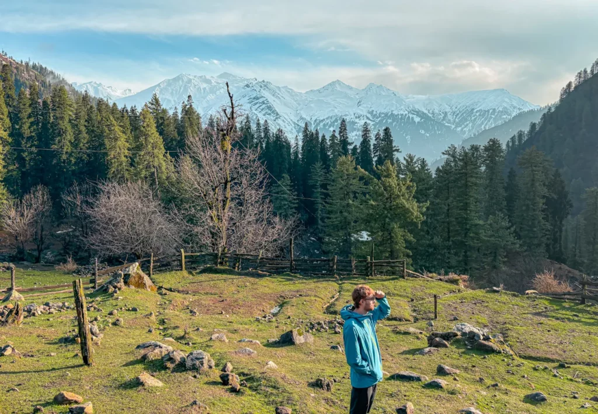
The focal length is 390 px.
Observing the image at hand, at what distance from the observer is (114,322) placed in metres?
12.8

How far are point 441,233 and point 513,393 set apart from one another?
37.5 m

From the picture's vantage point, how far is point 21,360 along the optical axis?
9102mm

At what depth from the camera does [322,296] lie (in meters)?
20.2

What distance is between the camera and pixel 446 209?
44.8 meters

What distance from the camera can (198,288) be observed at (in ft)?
67.6

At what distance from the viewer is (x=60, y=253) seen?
51.0 metres

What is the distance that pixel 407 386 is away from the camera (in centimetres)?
879

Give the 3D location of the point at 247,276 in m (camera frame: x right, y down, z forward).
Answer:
(-3.27, 4.40, 24.84)

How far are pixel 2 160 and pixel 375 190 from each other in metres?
50.3

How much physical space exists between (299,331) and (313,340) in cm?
62

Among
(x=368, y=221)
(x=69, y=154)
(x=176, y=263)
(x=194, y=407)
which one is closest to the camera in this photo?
(x=194, y=407)

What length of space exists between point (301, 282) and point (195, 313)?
29.3 ft

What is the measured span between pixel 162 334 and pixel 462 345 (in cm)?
928

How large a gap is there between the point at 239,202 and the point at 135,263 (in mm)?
39942

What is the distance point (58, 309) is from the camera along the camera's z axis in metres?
14.9

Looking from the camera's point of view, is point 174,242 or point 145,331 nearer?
point 145,331

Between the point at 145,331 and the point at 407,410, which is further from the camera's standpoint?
the point at 145,331

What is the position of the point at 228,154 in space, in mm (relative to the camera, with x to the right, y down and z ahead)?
(-5103, -3811, 28453)

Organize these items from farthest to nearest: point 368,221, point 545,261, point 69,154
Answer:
1. point 69,154
2. point 545,261
3. point 368,221

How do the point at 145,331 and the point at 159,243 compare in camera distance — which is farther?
the point at 159,243

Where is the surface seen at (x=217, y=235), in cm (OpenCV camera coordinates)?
(-626, 220, 3016)

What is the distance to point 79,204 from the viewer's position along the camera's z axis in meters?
44.5
